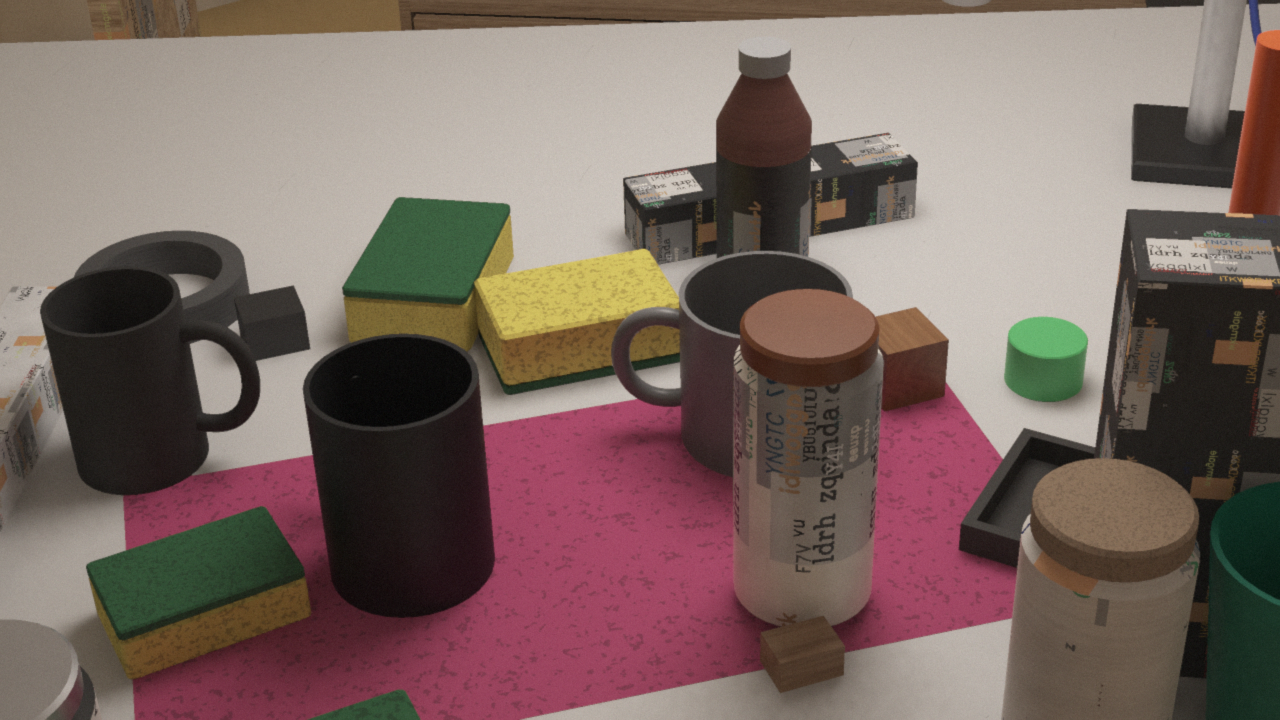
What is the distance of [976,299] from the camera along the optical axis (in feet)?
3.657

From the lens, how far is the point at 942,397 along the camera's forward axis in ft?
3.373

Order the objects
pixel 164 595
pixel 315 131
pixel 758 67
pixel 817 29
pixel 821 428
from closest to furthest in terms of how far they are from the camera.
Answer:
1. pixel 821 428
2. pixel 164 595
3. pixel 758 67
4. pixel 315 131
5. pixel 817 29

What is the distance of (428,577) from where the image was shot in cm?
87.4

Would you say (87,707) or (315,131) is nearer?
(87,707)

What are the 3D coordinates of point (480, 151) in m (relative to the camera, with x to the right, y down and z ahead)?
(-0.112, -0.146, 1.299)

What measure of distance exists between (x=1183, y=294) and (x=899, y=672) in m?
0.225

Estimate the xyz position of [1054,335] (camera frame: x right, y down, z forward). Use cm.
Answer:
(22.9, -1.4, 102.4)

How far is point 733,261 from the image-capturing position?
0.992 m

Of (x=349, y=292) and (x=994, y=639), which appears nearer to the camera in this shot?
(x=994, y=639)

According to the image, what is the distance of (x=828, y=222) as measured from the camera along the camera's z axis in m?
1.182

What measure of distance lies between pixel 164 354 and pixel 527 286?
21.9 cm

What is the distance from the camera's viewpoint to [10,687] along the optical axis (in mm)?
711

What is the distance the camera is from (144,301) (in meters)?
0.984

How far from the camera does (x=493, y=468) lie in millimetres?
983

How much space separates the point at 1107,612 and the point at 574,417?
388 millimetres
